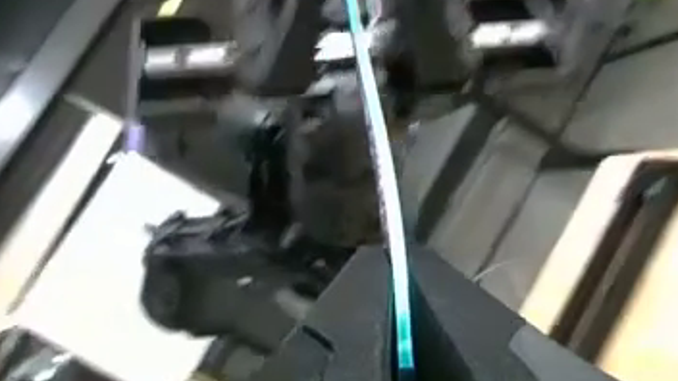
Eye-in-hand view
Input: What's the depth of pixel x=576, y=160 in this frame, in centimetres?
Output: 287.3 cm
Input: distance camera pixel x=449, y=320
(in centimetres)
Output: 7.7 cm
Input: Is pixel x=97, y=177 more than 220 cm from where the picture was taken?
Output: yep
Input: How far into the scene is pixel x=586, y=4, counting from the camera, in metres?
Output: 3.344 m
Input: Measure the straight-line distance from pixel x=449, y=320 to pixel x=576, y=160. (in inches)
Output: 118.2 in
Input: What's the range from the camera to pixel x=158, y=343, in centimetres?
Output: 325.6 cm
